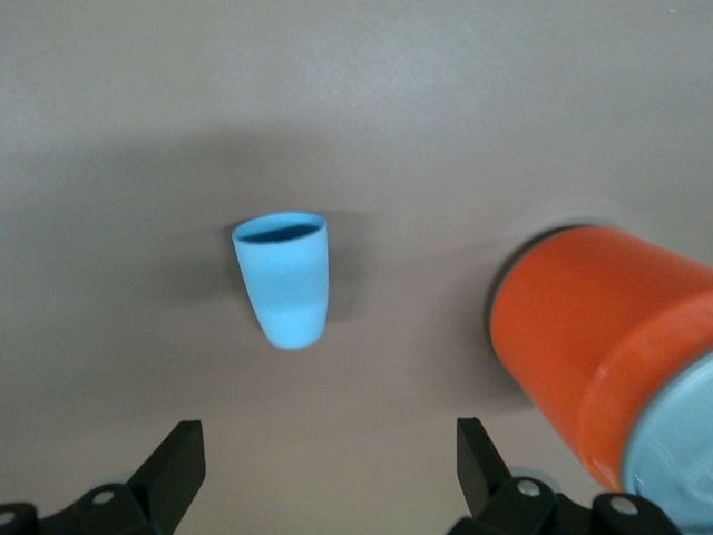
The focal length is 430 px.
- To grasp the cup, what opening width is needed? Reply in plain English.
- Best guess: 7.0 centimetres.
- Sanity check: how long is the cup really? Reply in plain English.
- I make the cup about 11.8 centimetres.
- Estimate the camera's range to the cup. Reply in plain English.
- The depth is 33.8 centimetres.
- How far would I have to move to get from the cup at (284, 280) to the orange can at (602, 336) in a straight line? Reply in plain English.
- About 23.3 centimetres apart.
